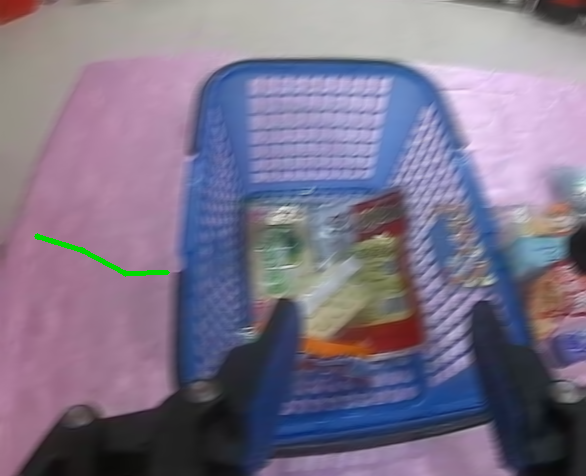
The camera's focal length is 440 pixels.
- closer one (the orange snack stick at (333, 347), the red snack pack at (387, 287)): orange snack stick
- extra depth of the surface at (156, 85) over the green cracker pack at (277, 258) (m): 0.14
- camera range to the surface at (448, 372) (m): 0.28
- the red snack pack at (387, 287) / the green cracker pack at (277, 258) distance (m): 0.09
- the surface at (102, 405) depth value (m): 0.30
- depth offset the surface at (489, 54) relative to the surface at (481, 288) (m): 1.04
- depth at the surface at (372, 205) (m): 0.37
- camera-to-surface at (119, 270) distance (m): 0.36
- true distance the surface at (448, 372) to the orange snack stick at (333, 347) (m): 0.08
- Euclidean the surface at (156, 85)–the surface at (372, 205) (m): 0.30
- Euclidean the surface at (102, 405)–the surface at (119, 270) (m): 0.12
